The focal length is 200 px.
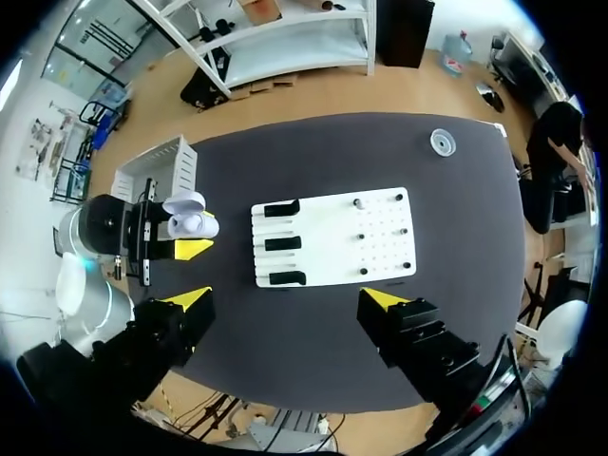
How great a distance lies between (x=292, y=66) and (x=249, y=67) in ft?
1.17

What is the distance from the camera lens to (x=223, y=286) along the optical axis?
393 millimetres

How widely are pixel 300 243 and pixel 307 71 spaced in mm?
1528

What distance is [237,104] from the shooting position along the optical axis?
4.475ft

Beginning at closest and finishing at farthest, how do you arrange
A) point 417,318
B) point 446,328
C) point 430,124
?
point 417,318, point 446,328, point 430,124

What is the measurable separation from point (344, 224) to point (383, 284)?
0.427 ft

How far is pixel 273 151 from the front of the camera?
1.312 ft

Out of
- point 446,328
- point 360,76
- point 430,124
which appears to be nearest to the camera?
point 446,328

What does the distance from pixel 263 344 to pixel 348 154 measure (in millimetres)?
418

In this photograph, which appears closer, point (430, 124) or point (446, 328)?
point (446, 328)

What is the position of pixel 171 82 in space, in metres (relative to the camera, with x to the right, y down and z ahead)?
(-1.509, -1.747, 1.716)

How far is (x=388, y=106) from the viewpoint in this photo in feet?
3.54

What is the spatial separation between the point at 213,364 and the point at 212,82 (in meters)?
1.76

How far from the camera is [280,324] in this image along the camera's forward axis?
35.5 cm

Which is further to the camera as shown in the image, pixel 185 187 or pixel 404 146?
pixel 185 187

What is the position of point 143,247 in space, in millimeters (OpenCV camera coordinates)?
(-174, 31, 188)

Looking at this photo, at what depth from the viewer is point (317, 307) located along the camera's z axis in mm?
343

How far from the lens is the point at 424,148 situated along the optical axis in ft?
1.07

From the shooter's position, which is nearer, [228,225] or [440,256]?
[440,256]

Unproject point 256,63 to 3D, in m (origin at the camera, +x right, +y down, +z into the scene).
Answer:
(-0.282, -1.238, 1.191)

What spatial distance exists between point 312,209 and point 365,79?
137.9 cm

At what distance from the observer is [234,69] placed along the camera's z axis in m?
1.24

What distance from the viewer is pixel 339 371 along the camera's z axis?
0.32 m
